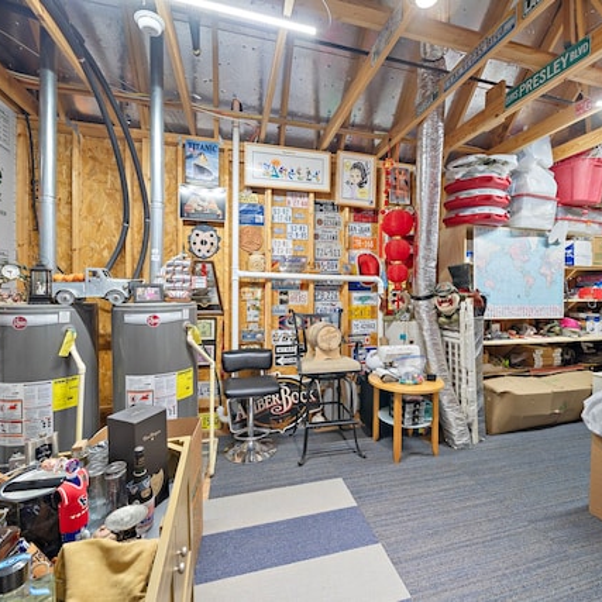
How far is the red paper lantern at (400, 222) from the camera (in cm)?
316.4
